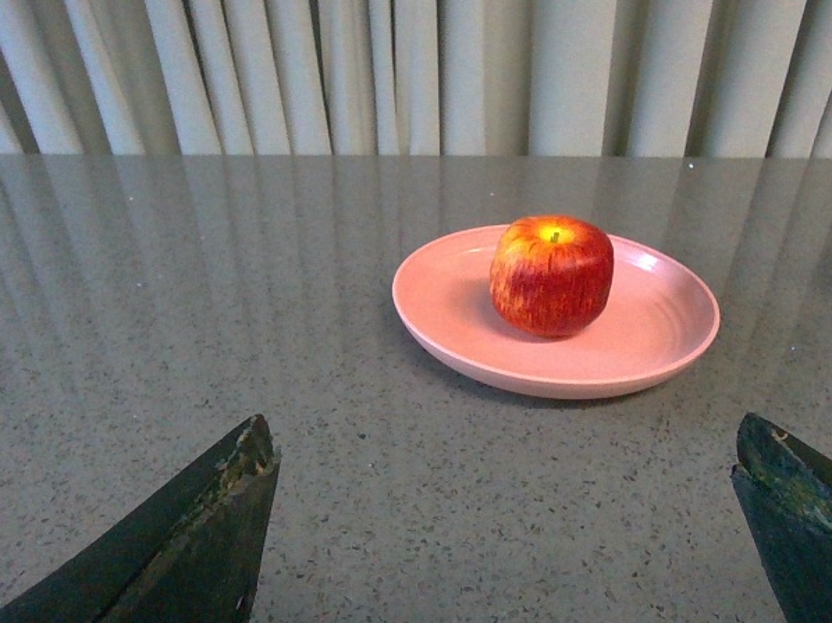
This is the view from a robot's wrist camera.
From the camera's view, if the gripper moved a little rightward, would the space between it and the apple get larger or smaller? smaller
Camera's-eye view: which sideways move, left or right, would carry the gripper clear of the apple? left
